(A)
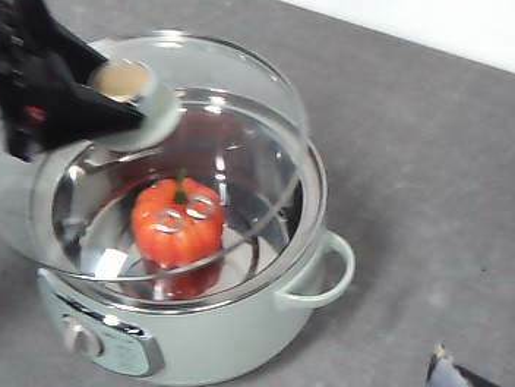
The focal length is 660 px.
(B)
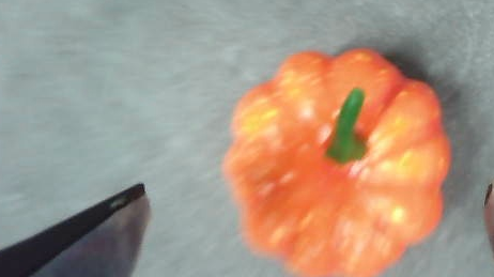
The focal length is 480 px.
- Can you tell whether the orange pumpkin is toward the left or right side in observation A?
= left
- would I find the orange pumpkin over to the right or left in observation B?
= right
